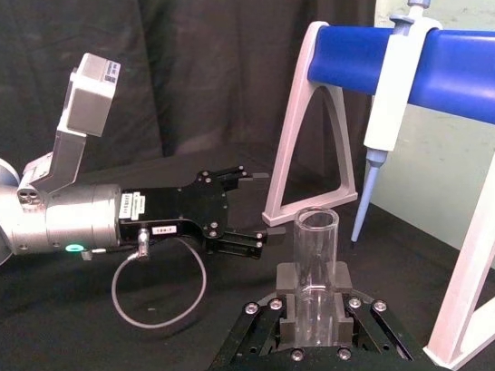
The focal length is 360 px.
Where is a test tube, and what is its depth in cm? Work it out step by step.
Pixel: (318, 249)
Edges: (297, 276), (333, 277)
Apparent span = sqrt((333 - 297)^2 + (277 - 276)^2) = 36 px
Real span: about 1.4 cm
Depth = focal length * real span / apparent span = 360 * 1.4 / 36 = 14.0 cm
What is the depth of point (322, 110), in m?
0.90
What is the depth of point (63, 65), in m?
0.61
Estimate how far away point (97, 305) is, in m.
0.38
